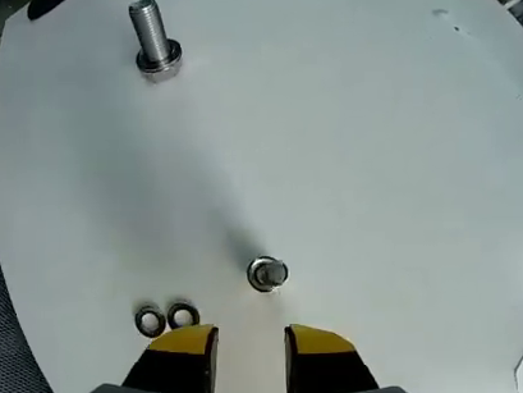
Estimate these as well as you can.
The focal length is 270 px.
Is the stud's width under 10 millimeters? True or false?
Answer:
False
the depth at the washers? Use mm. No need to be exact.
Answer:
143 millimeters
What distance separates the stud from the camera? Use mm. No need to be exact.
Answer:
144 millimeters
